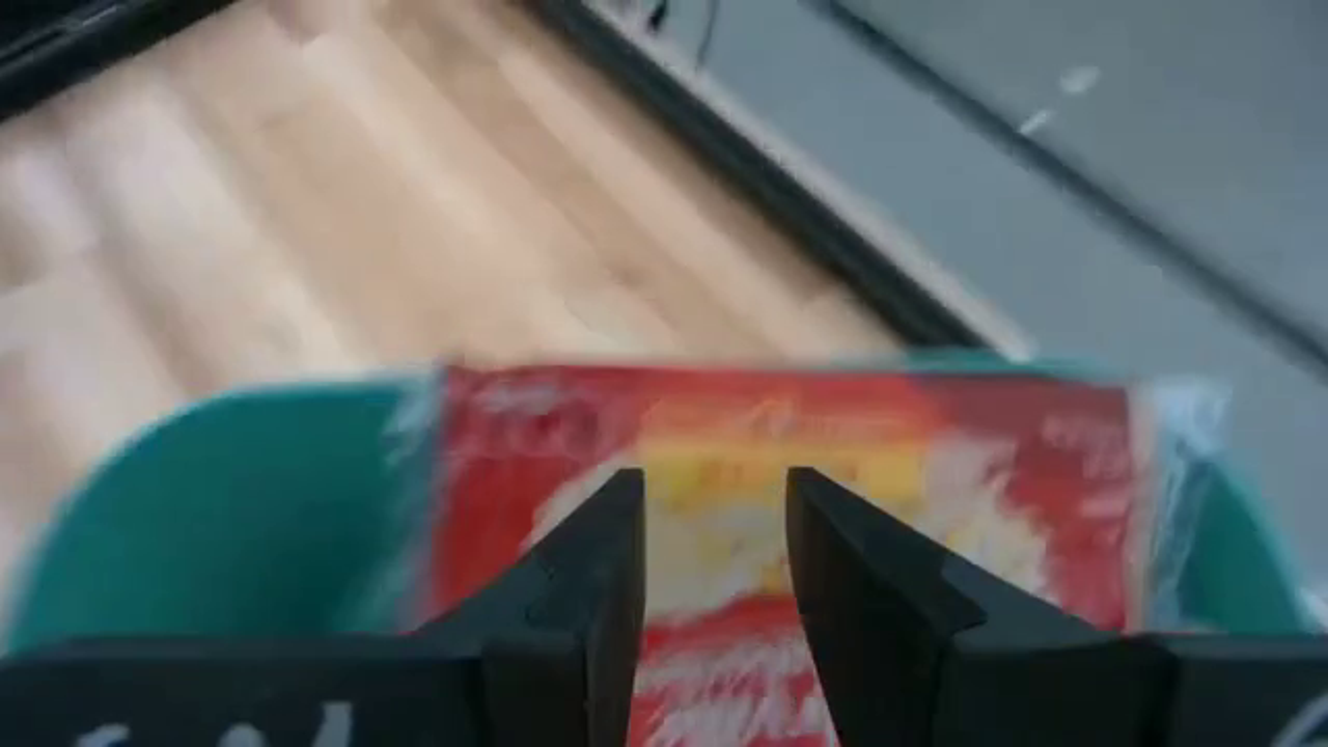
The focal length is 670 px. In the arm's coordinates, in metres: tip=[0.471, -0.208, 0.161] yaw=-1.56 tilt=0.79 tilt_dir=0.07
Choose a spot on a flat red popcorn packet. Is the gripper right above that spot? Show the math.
Flat red popcorn packet: pixel (716, 509)
Spot straight below the gripper: (719, 530)
Offset right in the image ≈ -0.001 m
Offset up in the image ≈ 0.005 m
Image right, in the arm's axes = (cos(yaw), sin(yaw)) = (cos(-1.56), sin(-1.56)) = (0.011, -1.000)
Image up, in the arm's axes = (-sin(yaw), cos(yaw)) = (1.000, 0.011)
Move = offset right × image right + offset up × image up = -0.001 × (0.011, -1.000) + 0.005 × (1.000, 0.011) = (0.005, 0.001) m
New position = tip + move = (0.471, -0.208) + (0.005, 0.001) = (0.476, -0.207) m
Distance to move = √(0.005² + 0.001²) = 0.005 m
Lined up (within 0.02 m)? 0.005 < 0.02, so yes
